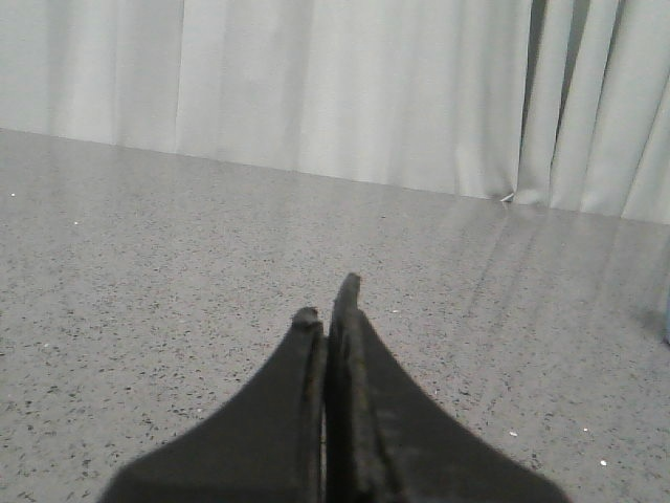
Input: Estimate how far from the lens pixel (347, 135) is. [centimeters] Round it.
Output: The depth is 77 cm.
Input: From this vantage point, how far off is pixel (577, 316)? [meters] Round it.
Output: Close to 0.42 m.
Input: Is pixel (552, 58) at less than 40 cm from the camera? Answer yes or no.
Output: No
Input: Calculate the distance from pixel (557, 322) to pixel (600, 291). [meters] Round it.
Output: Looks like 0.11 m.
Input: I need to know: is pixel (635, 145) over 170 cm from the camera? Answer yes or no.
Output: No
